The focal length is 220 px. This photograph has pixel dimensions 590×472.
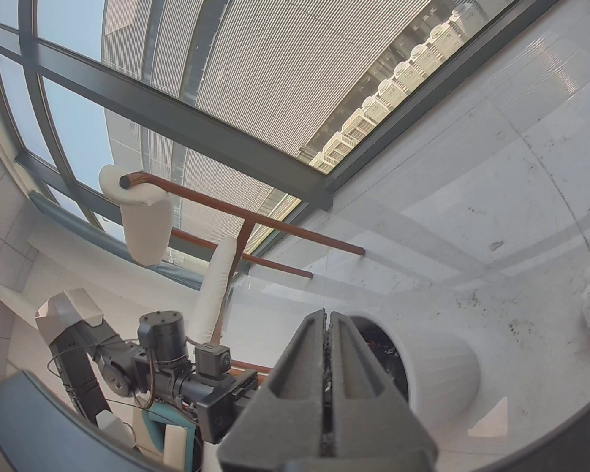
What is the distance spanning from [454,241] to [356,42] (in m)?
0.575

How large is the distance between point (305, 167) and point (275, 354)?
0.928 meters

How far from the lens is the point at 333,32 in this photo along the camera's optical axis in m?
0.426

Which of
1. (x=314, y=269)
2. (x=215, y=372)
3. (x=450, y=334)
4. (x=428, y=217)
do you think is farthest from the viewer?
(x=314, y=269)

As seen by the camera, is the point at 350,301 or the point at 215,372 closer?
the point at 215,372

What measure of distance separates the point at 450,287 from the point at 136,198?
66.4 cm

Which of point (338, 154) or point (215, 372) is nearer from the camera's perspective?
point (215, 372)

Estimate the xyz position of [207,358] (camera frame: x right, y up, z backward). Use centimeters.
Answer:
(-9.5, -13.2, -21.8)

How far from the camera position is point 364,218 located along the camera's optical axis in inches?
27.76

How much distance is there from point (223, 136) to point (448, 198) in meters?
0.732

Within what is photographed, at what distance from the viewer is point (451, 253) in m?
0.385

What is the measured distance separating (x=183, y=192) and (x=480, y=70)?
818mm

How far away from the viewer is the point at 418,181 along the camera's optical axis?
514mm

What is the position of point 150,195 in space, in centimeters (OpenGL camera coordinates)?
(-31.0, 7.6, -42.1)

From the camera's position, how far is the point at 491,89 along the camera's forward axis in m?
0.316

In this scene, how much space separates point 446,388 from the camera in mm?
196

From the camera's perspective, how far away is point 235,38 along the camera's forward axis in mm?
483

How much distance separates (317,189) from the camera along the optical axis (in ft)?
2.831

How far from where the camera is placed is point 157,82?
627 mm

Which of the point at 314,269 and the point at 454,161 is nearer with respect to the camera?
the point at 454,161

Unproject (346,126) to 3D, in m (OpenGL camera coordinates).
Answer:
(0.179, 0.387, -0.696)

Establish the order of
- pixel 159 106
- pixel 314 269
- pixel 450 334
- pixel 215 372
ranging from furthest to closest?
pixel 314 269, pixel 159 106, pixel 450 334, pixel 215 372

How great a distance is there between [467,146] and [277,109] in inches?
24.08
